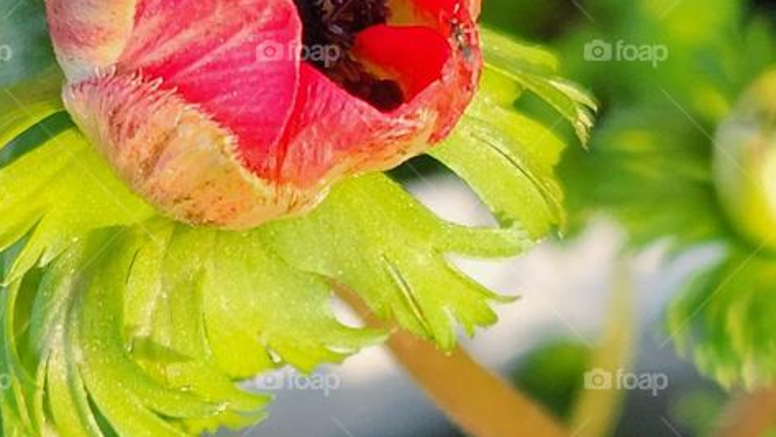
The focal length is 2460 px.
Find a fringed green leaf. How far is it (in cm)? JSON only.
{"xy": [519, 135], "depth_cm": 19.1}
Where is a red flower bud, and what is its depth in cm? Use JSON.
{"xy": [260, 4], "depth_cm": 16.4}
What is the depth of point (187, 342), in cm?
17.8
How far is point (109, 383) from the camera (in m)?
0.181
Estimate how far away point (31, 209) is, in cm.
17.6
